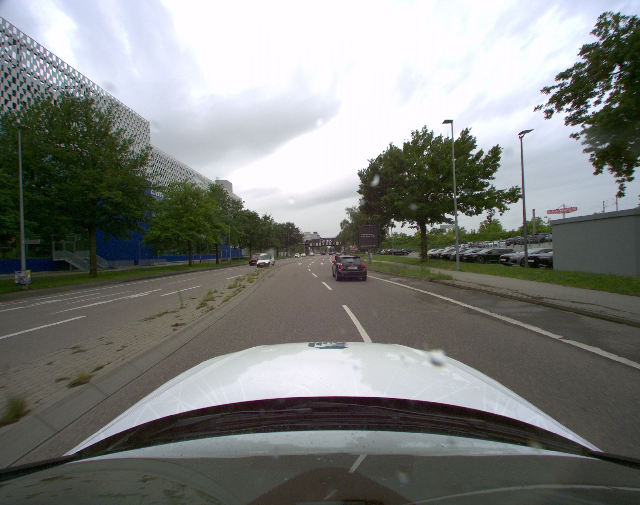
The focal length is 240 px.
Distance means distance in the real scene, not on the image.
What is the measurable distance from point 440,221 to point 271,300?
1961 cm

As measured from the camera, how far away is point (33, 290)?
1510 centimetres

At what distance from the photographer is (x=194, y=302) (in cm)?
707

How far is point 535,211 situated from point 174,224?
6481cm

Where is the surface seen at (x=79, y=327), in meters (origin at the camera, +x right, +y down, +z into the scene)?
(-5.77, 1.77, 5.64)

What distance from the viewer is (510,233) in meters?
75.9

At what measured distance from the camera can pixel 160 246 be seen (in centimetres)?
3989

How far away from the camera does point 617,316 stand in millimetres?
5068

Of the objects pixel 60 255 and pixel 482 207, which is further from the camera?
pixel 60 255

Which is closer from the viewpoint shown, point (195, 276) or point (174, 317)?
point (174, 317)

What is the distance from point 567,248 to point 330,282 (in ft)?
40.3

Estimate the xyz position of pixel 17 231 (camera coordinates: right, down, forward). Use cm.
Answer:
(-2085, -132, 1629)

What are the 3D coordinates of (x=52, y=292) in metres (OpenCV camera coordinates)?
(-16.73, 2.52, 14.71)

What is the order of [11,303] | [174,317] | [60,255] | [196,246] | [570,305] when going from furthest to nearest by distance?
[196,246], [60,255], [11,303], [570,305], [174,317]

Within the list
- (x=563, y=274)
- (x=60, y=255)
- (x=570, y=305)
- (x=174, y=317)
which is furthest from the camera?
(x=60, y=255)

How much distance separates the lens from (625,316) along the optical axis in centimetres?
499

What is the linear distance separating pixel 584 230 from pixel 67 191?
112 feet

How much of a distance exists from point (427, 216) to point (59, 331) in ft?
85.7

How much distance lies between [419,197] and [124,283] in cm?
2514

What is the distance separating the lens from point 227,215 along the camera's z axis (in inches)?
2052

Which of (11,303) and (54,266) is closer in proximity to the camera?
(11,303)

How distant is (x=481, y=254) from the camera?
2169cm

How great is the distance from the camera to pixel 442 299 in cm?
751
